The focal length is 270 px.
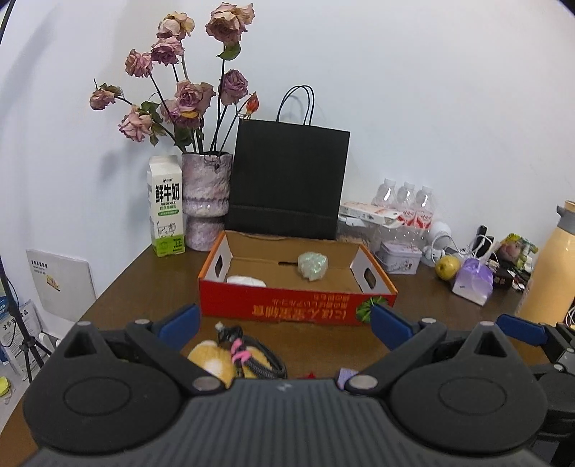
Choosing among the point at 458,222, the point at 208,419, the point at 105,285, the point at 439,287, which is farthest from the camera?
the point at 105,285

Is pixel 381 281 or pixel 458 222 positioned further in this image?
pixel 458 222

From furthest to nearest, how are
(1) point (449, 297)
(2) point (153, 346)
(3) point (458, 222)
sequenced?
(3) point (458, 222) > (1) point (449, 297) > (2) point (153, 346)

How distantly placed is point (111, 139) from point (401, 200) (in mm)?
874

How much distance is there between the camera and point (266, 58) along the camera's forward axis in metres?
0.58

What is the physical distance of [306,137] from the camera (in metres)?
0.56

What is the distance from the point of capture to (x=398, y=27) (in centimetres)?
52.9

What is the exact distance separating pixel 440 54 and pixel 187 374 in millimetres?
900

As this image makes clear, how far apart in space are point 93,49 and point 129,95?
0.850ft

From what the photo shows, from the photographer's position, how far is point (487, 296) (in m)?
0.51

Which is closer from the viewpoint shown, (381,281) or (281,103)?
(381,281)

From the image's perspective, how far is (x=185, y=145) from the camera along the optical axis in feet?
1.81

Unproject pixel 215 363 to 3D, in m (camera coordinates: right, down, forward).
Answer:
(-0.077, 0.136, 0.265)

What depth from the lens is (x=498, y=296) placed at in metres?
0.56

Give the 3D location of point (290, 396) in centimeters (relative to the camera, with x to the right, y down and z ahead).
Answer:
(0.1, 3.7, 5.5)

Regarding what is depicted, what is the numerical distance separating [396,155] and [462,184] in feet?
0.84

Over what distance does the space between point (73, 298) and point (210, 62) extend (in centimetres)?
101.7

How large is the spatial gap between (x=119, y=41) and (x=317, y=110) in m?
0.65

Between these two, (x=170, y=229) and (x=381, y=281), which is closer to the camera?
(x=381, y=281)

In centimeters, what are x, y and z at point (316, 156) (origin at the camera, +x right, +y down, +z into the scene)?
(6.7, -18.2, 57.0)

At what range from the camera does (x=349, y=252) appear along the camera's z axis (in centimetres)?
62.8

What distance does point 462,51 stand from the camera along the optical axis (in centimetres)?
53.8

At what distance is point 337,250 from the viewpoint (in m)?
0.63
